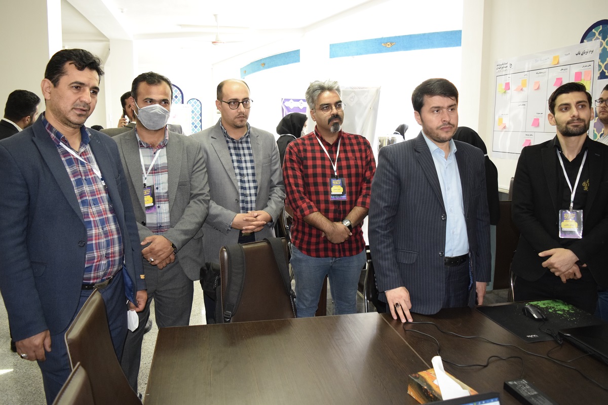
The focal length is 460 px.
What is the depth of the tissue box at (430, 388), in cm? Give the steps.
Edges: (409, 376), (477, 393)
Actual size ≈ 19.3 cm
Size in the image = √((477 - 409)² + (393 - 376)²) = 70 px
Depth = focal length · actual size / size in the image = 460 · 19.3 / 70 = 126.8 cm
